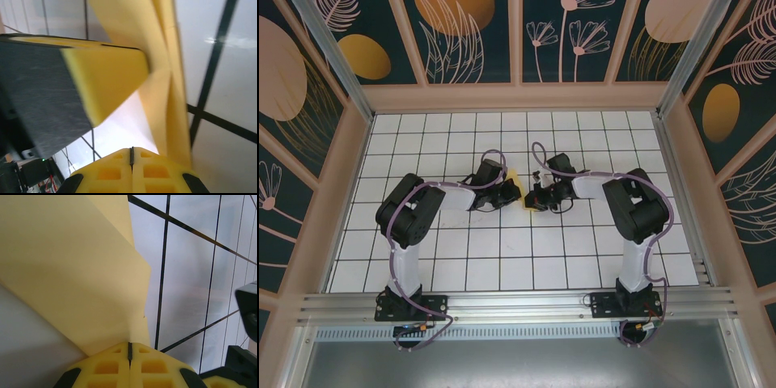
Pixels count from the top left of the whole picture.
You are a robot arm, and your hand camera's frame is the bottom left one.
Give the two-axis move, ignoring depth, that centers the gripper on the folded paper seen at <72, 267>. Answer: 2.4 cm left, 5.2 cm up.
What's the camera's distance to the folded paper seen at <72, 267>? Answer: About 6.6 cm.
